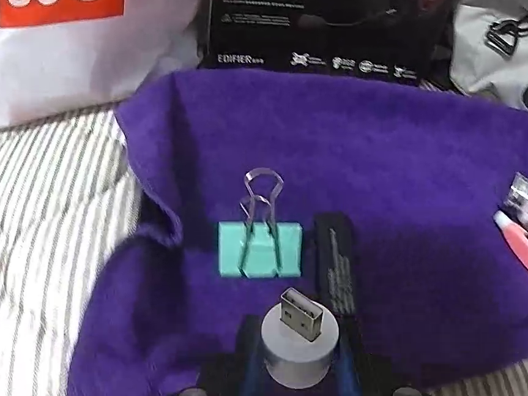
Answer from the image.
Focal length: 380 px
Suppose two grippers wait at opposite side edges of the image. Which one, right or left, has the shorter reach to the purple towel near x=365, y=148?
Right.
If this photo were converted to a disparity image with closer points shown lighter, which would be lighter, the teal binder clip or the grey round USB adapter?
The grey round USB adapter.
If a grasp were aimed at the exact centre of this view, on which side of the gripper would the purple towel near x=365, y=148 be, right or left?
Right.
